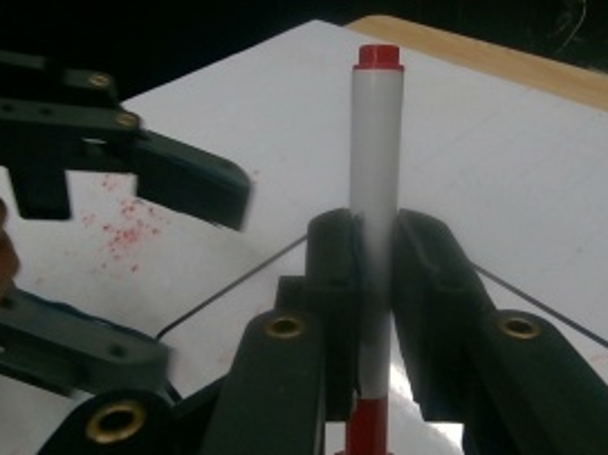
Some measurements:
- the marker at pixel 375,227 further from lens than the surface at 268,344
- Yep.
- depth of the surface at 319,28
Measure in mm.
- About 552 mm.
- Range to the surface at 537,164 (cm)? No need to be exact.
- About 33 cm.
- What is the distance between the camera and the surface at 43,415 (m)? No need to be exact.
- About 0.23 m.
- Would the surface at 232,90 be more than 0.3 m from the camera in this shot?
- Yep.
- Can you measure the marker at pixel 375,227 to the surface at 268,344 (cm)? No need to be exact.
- About 4 cm.
